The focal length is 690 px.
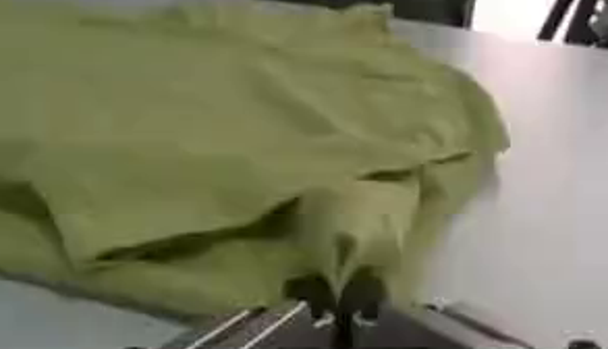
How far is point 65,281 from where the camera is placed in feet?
0.837

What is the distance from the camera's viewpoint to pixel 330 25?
1.659ft

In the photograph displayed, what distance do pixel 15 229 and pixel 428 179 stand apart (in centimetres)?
17.5

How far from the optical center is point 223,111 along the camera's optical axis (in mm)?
366

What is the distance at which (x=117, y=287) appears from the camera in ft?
0.780

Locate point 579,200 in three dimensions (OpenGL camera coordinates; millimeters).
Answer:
(125, -12, -309)

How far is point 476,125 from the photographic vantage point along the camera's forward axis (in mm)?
363

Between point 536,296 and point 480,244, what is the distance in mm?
33

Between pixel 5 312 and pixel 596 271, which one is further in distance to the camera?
pixel 596 271

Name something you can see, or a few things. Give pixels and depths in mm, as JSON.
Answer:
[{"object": "cloth", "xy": [164, 121], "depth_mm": 349}]

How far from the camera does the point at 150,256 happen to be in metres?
0.252

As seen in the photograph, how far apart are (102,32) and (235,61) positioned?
0.102 meters

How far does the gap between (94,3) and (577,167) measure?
37.9 centimetres

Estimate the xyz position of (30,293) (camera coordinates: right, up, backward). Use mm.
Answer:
(-92, -40, -236)

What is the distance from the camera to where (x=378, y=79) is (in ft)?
1.374

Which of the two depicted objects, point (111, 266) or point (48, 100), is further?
point (48, 100)

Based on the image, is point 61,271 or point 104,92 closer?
point 61,271

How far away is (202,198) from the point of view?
0.274 meters
